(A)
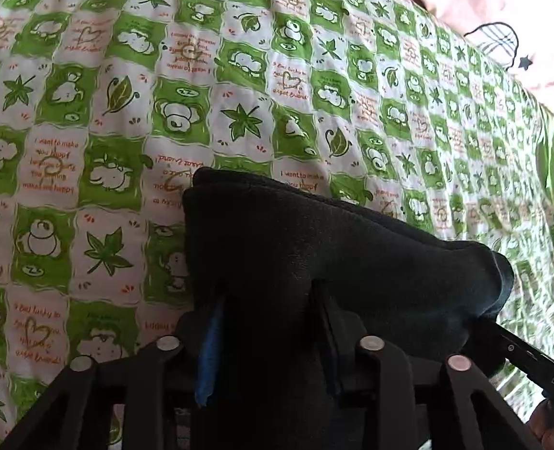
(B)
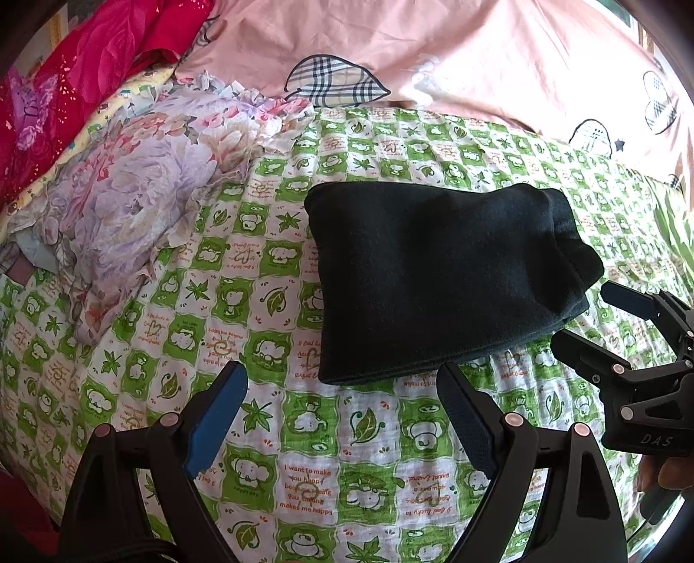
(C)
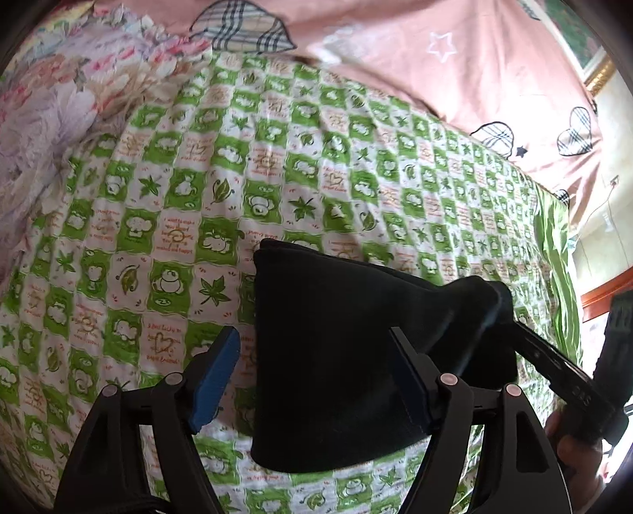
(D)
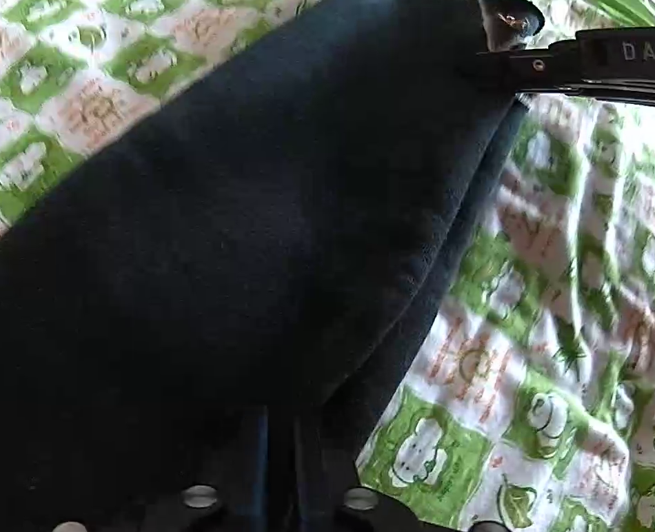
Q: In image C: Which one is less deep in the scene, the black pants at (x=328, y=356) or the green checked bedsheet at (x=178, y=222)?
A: the black pants
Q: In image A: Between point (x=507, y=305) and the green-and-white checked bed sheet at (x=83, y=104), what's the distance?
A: 46.9 cm
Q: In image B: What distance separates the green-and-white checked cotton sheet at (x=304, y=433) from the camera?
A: 16.4 cm
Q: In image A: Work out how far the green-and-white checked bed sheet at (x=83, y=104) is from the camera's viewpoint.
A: 14.3 cm
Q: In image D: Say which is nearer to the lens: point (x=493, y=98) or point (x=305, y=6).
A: point (x=493, y=98)
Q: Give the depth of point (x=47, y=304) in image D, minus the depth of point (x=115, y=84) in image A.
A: -4.3 cm
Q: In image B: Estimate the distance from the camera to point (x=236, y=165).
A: 31.2 cm
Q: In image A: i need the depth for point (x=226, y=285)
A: 11.5 cm
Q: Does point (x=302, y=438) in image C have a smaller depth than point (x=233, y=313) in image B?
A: yes
